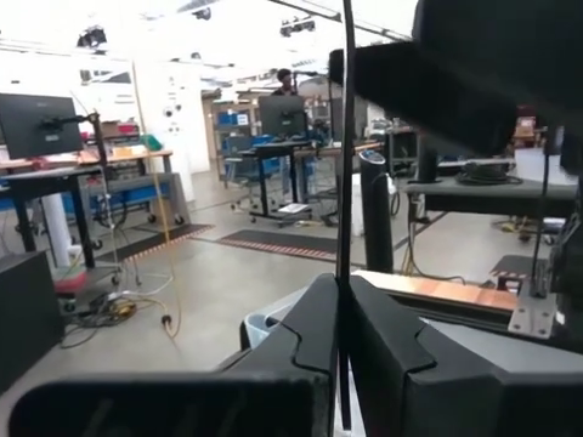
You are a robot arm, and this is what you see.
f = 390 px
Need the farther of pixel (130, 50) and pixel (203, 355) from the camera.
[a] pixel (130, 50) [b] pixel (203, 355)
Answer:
[a]
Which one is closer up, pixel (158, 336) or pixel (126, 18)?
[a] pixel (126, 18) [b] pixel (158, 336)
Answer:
[b]
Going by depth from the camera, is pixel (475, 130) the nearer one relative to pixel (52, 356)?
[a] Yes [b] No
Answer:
[a]
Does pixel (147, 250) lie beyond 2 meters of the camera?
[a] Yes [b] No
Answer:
[a]
